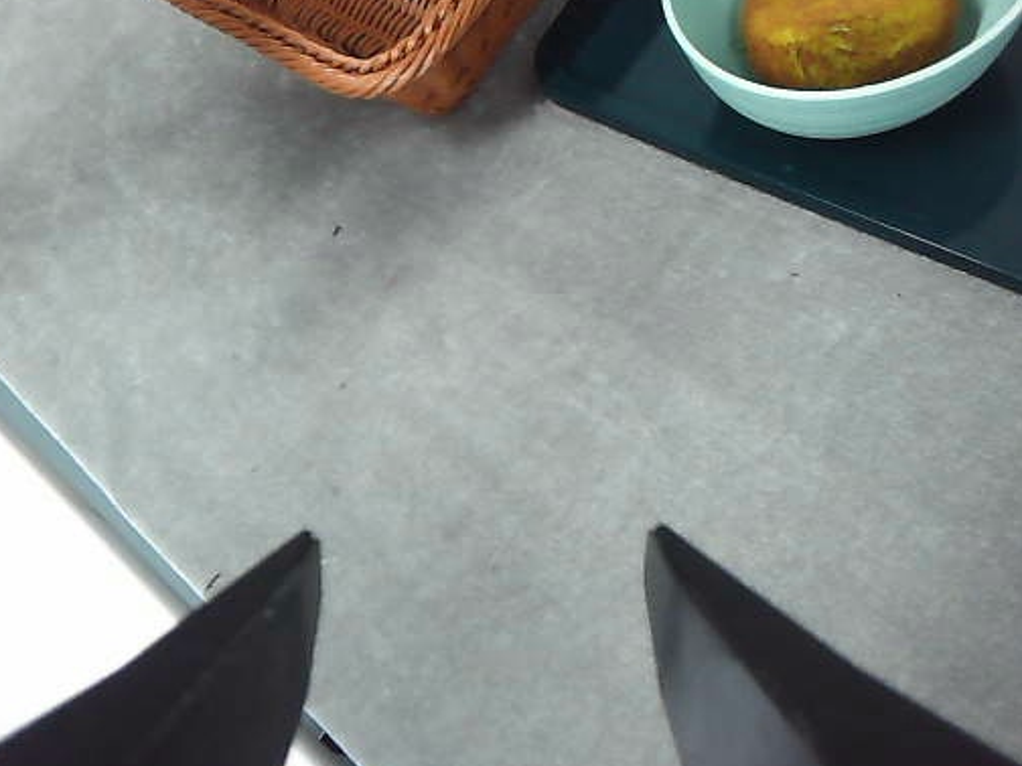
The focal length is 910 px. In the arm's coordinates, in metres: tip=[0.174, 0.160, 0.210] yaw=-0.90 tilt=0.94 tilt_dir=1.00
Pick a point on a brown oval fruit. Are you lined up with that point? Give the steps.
Brown oval fruit: pixel (848, 7)
Going straight down, the gripper lands at: (729, 718)
Offset right in the image ~ 0.074 m
Offset up in the image ~ 0.208 m
Image right, in the arm's axes = (cos(yaw), sin(yaw)) = (cos(-0.90), sin(-0.90)) = (0.622, -0.783)
Image up, in the arm's axes = (-sin(yaw), cos(yaw)) = (0.783, 0.622)
Move = offset right * image right + offset up * image up = 0.074 * (0.622, -0.783) + 0.208 * (0.783, 0.622) = (0.209, 0.071) m
Target = tip + move = (0.174, 0.160) + (0.209, 0.071) = (0.383, 0.231) m
Distance to move = sqrt(0.209**2 + 0.071**2) = 0.221 m
Lined up (within 0.02 m)? 0.221 >= 0.02, so no
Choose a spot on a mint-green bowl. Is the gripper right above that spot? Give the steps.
Mint-green bowl: pixel (694, 7)
Going straight down, the gripper lands at: (729, 718)
Offset right in the image ~ 0.025 m, ignoring height (the point only appears left of the landing spot because of the viewpoint)
Offset up in the image ~ 0.230 m
Image right, in the arm's axes = (cos(yaw), sin(yaw)) = (cos(-0.90), sin(-0.90)) = (0.622, -0.783)
Image up, in the arm's axes = (-sin(yaw), cos(yaw)) = (0.783, 0.622)
Move = offset right * image right + offset up * image up = 0.025 * (0.622, -0.783) + 0.230 * (0.783, 0.622) = (0.196, 0.123) m
Target = tip + move = (0.174, 0.160) + (0.196, 0.123) = (0.370, 0.283) m
Distance to move = sqrt(0.196**2 + 0.123**2) = 0.231 m
Lined up (within 0.02 m)? 0.231 >= 0.02, so no
